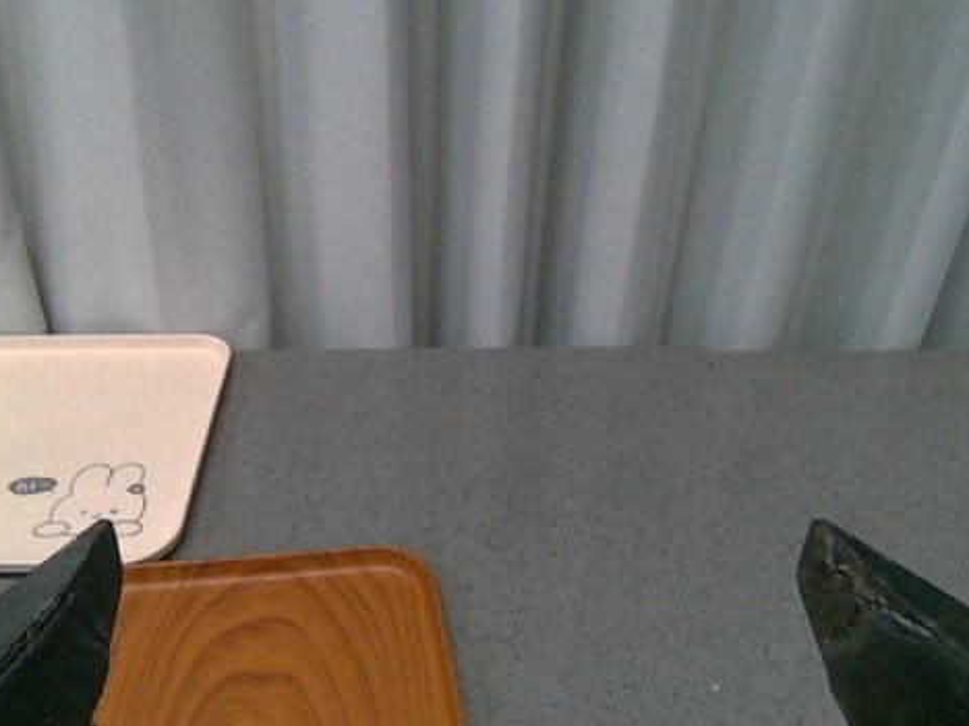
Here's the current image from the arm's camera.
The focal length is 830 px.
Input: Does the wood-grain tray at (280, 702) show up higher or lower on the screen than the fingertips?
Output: lower
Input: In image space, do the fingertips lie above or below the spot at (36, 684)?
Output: above
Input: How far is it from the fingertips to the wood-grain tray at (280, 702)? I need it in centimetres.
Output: 34.6 centimeters
